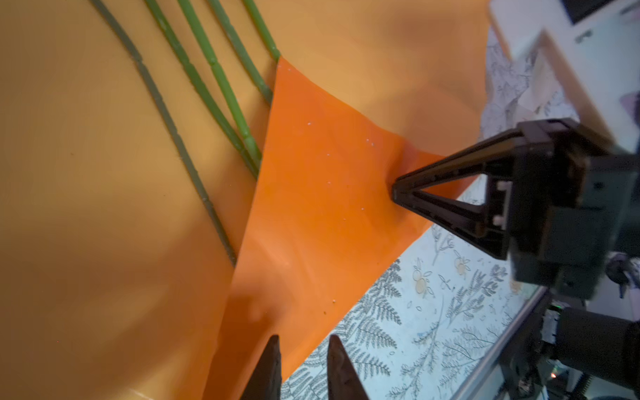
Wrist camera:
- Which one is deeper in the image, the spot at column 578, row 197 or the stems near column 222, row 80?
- the stems near column 222, row 80
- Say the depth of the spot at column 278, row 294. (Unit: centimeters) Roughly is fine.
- 14 centimeters
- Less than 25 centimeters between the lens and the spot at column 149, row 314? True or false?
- true
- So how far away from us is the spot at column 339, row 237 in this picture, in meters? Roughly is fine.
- 0.16 meters
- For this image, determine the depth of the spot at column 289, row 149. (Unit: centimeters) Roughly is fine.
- 15 centimeters
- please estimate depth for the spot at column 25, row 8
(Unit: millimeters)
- 99 millimeters
